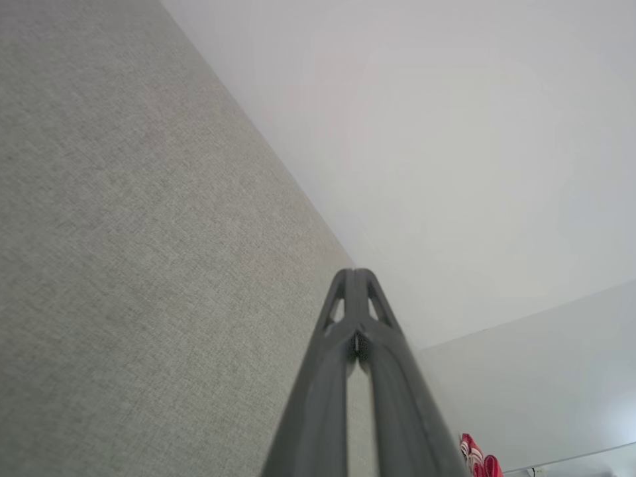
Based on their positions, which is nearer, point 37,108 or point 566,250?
point 37,108

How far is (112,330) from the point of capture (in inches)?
6.57

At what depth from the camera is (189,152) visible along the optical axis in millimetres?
268

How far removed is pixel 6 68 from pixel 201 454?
8.99 inches

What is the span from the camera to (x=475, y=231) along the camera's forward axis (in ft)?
2.079

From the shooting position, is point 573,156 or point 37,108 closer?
point 37,108

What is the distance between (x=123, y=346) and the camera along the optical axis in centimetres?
16.8

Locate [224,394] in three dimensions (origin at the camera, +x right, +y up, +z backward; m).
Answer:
(-0.055, -0.091, -0.200)

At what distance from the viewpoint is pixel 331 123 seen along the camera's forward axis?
55.4cm

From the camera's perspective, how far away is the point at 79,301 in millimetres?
161

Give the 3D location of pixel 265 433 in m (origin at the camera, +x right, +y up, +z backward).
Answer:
(-0.033, -0.123, -0.213)

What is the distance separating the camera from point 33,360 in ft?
0.458

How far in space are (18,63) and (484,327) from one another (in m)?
0.914

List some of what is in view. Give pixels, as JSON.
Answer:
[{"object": "garment", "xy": [479, 458]}]

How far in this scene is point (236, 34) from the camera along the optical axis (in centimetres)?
49.2

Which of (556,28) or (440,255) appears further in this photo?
(440,255)

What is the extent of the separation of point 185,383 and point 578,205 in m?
0.690

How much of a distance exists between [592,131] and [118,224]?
64.9 centimetres
